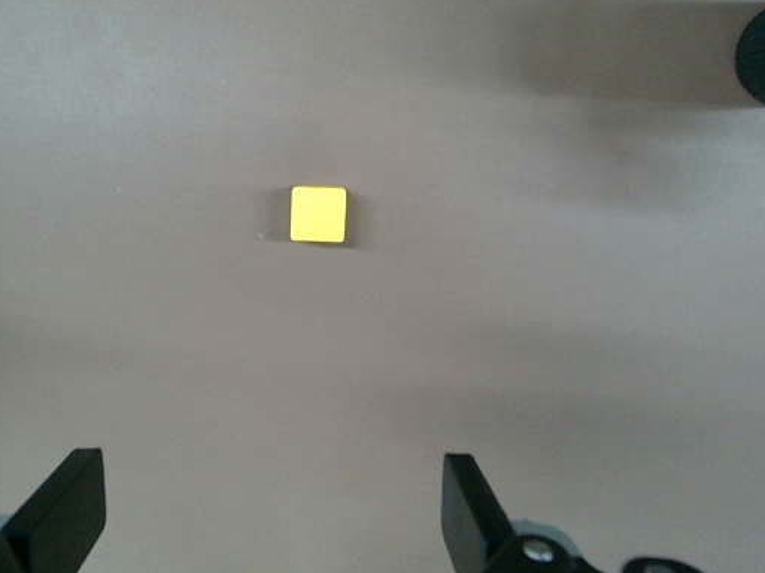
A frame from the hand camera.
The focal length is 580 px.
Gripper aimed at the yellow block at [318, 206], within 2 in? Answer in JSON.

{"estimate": false}

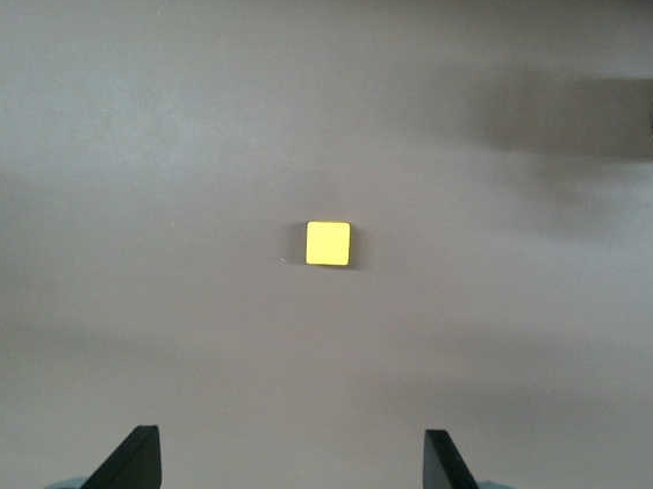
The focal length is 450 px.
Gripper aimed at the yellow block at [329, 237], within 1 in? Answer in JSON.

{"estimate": false}

